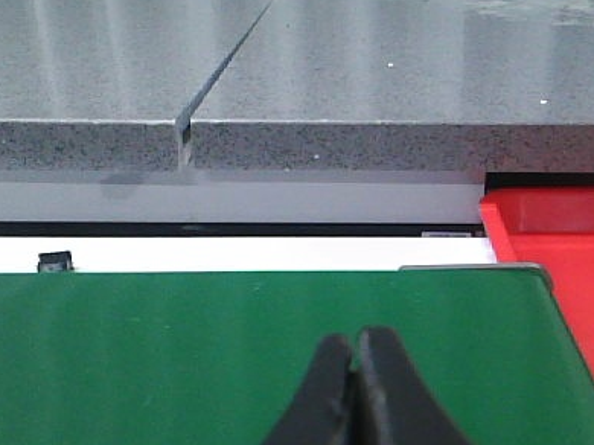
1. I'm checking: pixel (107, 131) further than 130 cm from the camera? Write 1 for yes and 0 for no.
0
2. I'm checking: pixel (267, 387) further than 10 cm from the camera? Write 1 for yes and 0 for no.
1
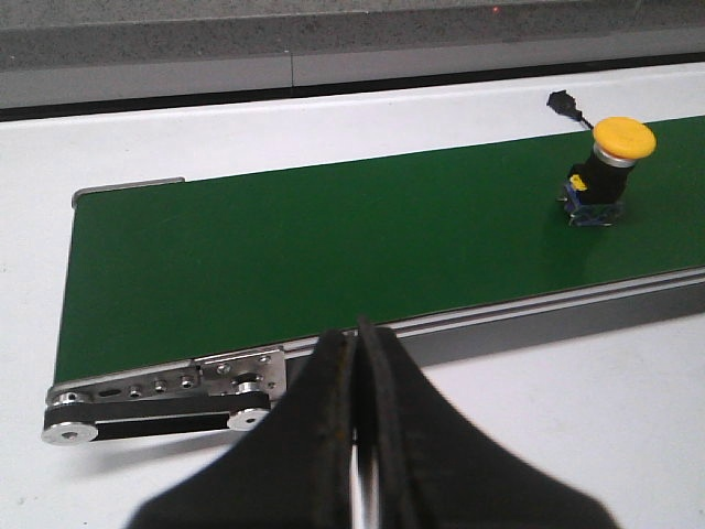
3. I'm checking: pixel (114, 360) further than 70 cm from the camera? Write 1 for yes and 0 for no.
0
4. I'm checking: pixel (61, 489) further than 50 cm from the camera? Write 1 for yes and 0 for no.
0
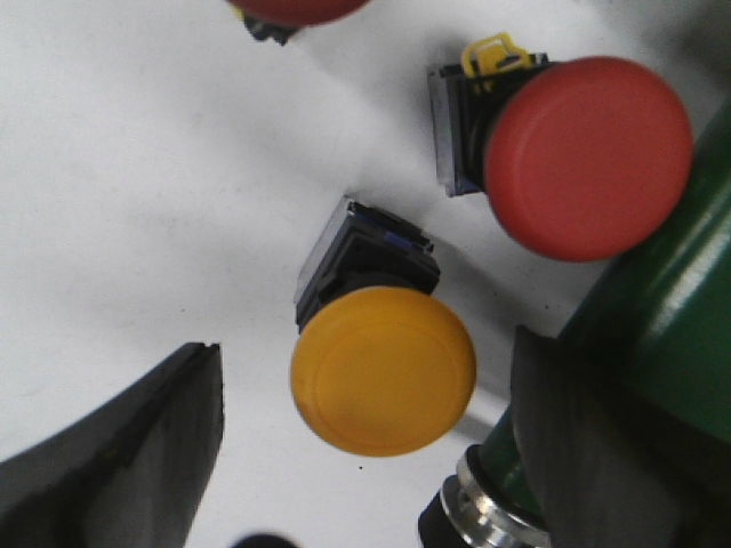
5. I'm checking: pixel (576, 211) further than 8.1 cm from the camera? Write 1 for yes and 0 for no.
1
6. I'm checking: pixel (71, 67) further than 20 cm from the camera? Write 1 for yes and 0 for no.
0
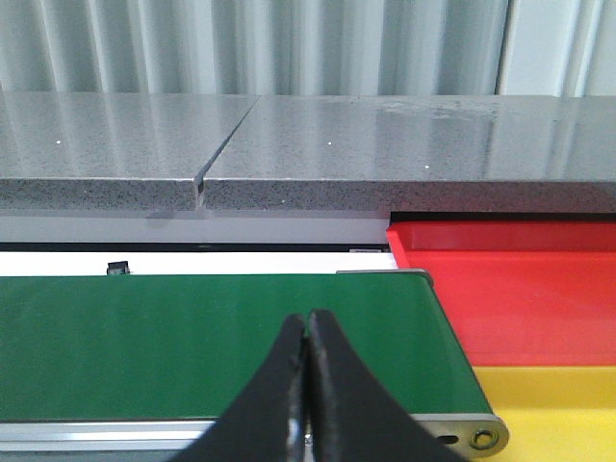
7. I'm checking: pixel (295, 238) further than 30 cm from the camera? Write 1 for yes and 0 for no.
1
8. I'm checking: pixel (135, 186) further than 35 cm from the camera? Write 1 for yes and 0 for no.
1
